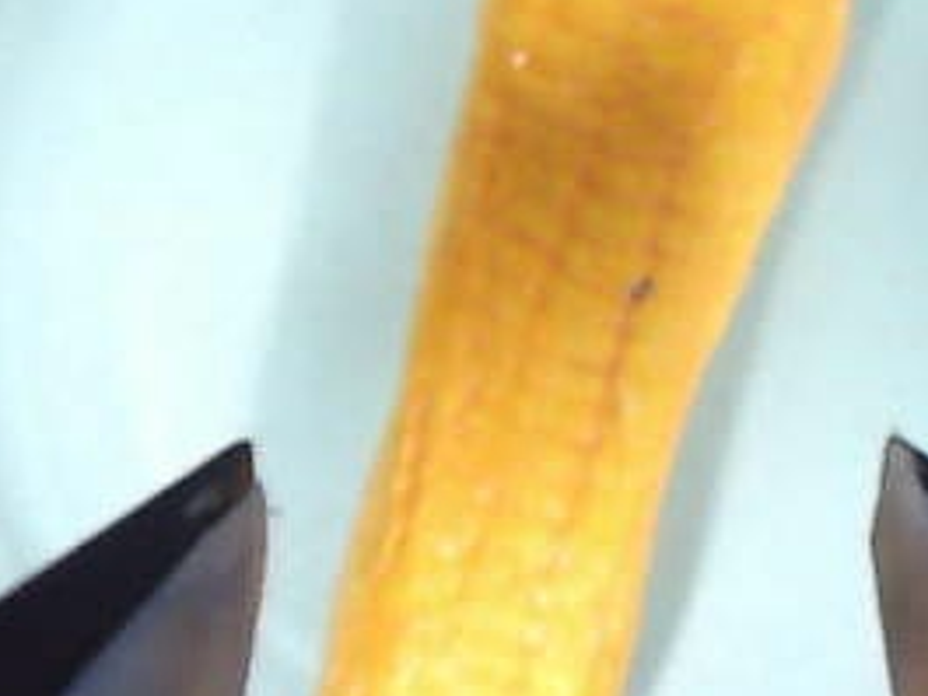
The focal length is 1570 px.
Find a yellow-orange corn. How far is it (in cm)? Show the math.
Location: (660, 40)
Endpoints: (406, 367), (671, 456)
Span in pixels = √((671 − 406)² + (456 − 367)²) = 280 px
Physical span ≈ 3.0 cm
Depth = focal length × physical span / span in pixels = 1570 × 3.0 / 280 = 16.8 cm
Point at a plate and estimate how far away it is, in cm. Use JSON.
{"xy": [68, 120], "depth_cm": 19.8}
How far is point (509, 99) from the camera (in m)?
0.165
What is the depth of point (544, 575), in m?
0.164
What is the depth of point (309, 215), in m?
0.200
